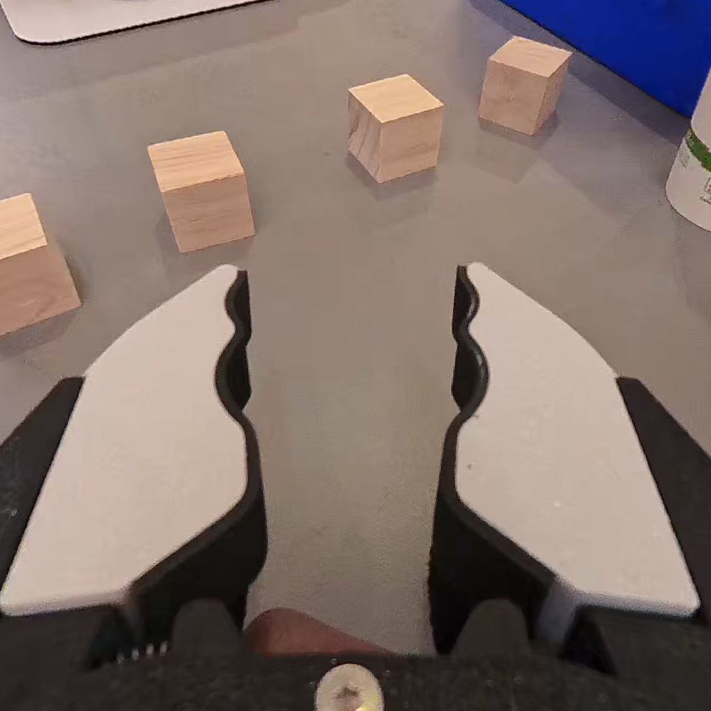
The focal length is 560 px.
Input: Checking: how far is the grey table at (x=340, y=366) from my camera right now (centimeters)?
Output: 23.9 centimeters.
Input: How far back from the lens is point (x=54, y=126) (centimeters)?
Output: 33.9 centimeters.
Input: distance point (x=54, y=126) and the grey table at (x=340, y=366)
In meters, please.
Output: 0.255 meters.
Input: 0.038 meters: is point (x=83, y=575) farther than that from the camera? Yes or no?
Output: Yes.
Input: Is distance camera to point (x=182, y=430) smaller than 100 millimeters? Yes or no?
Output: Yes.
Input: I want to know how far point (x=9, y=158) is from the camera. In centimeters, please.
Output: 31.8 centimeters.
